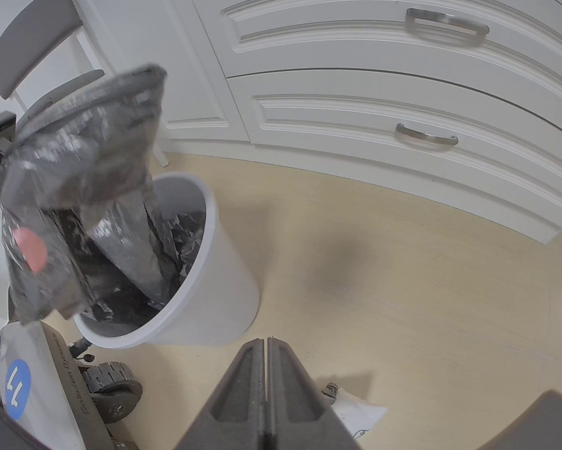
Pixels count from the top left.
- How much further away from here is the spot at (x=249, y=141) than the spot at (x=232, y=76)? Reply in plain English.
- From the viewpoint, the spot at (x=249, y=141) is farther than the spot at (x=232, y=76) by approximately 160 millimetres.
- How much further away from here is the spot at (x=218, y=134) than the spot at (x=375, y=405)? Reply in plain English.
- From the viewpoint, the spot at (x=218, y=134) is farther than the spot at (x=375, y=405) by approximately 369 millimetres.
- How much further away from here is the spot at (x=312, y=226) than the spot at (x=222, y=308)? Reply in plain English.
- From the viewpoint, the spot at (x=312, y=226) is farther than the spot at (x=222, y=308) by approximately 207 millimetres.
